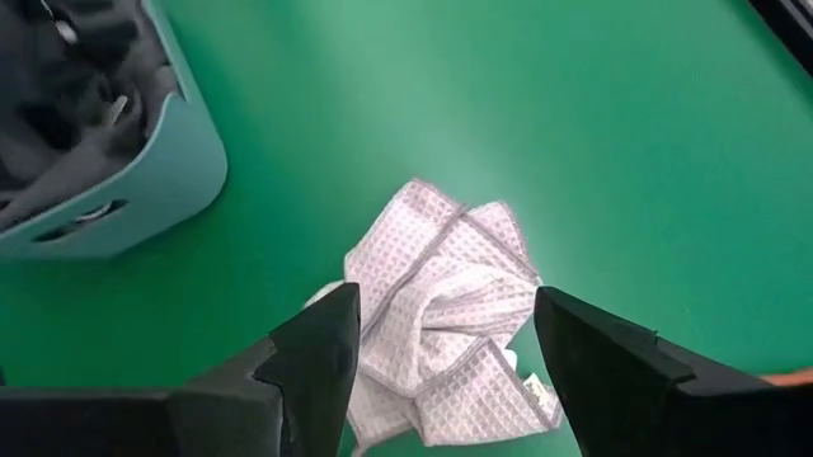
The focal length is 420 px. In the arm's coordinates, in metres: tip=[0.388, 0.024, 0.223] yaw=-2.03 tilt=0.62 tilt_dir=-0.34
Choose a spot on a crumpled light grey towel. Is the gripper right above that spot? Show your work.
Crumpled light grey towel: at (445, 311)
Going straight down, the gripper lands at: (449, 324)
Error right in the image ~ -0.003 m
Error up in the image ~ 0.009 m
Image right, in the arm's axes = (cos(yaw), sin(yaw)) = (cos(-2.03), sin(-2.03)) = (-0.443, -0.896)
Image up, in the arm's axes = (-sin(yaw), cos(yaw)) = (0.896, -0.443)
Move = error right * image right + error up * image up = -0.003 * (-0.443, -0.896) + 0.009 * (0.896, -0.443) = (0.009, -0.001) m
Goal = tip + move = (0.388, 0.024) + (0.009, -0.001) = (0.397, 0.023) m
Length of the move = sqrt(0.009**2 + (-0.001)**2) = 0.009 m
Lined up (within 0.02 m)? 0.009 < 0.02, so yes
